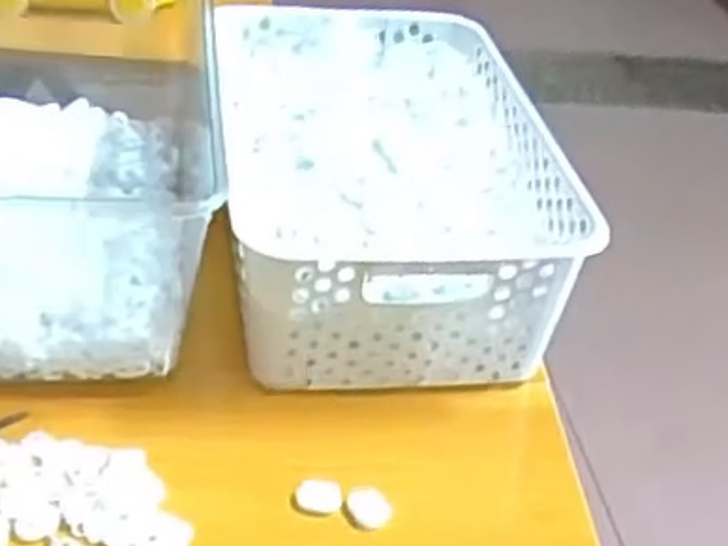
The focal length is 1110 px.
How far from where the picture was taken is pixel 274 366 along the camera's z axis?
622mm

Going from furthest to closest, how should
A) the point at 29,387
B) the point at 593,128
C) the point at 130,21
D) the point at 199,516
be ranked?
the point at 593,128, the point at 130,21, the point at 29,387, the point at 199,516

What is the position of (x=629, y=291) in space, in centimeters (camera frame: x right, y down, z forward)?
(55.0, 3.9, 231.0)

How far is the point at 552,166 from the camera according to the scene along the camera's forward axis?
0.68 meters

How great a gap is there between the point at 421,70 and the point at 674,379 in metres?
1.61

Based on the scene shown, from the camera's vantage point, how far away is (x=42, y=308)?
59.8 centimetres

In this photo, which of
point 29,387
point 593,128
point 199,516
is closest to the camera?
point 199,516

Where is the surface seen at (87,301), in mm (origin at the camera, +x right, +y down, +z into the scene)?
(-152, 15, 602)

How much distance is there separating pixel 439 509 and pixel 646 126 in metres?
1.83

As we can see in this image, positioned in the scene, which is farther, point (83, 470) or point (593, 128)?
point (593, 128)

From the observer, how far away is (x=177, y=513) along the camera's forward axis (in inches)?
21.85

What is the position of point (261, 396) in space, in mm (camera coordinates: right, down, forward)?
(-59, 71, 633)

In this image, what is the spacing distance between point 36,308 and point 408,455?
21.8 cm

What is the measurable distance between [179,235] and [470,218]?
0.17 m

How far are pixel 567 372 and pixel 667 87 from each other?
60.6 cm

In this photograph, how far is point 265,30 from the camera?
789 millimetres

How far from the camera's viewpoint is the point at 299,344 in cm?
60.8

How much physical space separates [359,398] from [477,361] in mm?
72

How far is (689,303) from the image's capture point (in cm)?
227.0

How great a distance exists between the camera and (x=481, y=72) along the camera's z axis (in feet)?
2.61

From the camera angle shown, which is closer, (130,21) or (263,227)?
(263,227)

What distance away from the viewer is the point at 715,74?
2.17m

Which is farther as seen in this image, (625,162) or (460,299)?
(625,162)
